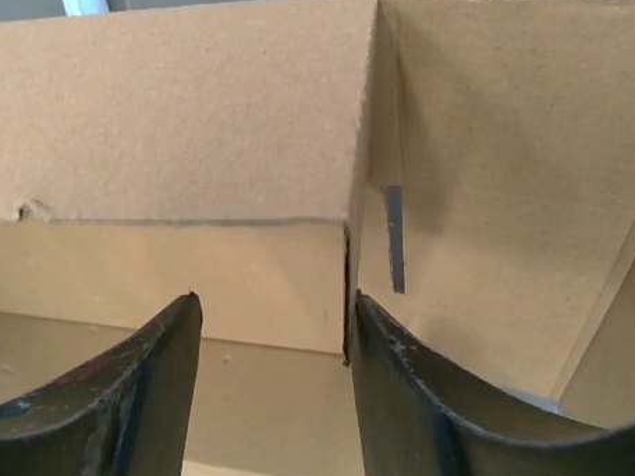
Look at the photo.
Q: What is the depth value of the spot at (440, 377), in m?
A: 0.092 meters
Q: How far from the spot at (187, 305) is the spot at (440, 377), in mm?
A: 69 millimeters
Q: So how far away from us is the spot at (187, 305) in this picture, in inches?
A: 5.4 inches
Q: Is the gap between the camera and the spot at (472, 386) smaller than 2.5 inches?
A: No
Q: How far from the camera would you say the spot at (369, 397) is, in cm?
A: 11.8 centimeters
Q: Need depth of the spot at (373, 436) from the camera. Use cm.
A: 11.3 centimeters
